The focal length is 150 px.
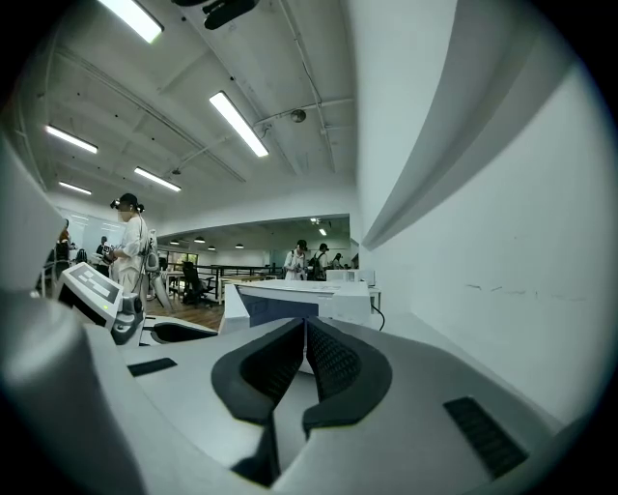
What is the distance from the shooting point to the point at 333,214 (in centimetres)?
286.6

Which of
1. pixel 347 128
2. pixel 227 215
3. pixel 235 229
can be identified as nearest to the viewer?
pixel 347 128

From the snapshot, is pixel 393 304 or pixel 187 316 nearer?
pixel 393 304

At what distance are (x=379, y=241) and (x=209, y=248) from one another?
570.3 centimetres

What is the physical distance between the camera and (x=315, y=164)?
9.592 ft

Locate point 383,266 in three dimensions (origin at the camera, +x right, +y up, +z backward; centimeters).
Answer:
(89.2, -25.6, -158.6)

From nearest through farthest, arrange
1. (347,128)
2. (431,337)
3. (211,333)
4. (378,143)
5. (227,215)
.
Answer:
(211,333), (431,337), (378,143), (347,128), (227,215)

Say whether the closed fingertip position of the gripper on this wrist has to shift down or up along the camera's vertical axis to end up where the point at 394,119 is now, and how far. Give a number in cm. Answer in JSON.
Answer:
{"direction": "up", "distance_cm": 63.6}

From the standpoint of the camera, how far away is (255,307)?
0.560 m

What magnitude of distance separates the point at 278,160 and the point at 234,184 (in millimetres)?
1674

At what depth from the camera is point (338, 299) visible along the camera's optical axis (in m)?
0.300

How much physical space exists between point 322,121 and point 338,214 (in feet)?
5.458

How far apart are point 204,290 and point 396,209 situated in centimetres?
381.2

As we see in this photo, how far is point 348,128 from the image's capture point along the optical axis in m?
1.753

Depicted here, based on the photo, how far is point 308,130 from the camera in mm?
1988

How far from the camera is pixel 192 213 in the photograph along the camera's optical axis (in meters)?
4.059

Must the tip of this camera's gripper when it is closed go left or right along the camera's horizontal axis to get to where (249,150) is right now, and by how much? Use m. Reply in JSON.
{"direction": "left", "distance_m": 1.169}

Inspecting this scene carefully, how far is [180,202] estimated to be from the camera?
438.7 centimetres

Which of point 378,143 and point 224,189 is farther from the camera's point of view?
point 224,189

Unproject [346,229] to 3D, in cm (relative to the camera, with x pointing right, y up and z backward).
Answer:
(122.8, 47.4, -454.9)

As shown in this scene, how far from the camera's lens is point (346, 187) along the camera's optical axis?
9.358 feet

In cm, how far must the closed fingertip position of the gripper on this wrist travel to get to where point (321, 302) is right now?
25.3

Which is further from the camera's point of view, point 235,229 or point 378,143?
point 235,229

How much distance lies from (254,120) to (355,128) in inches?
60.05

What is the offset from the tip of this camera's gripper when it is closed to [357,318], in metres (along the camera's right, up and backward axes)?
(0.113, -0.103, -0.173)

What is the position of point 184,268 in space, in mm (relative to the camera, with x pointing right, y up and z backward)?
(-2754, -535, -2694)

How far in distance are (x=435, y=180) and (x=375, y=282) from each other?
6.008ft
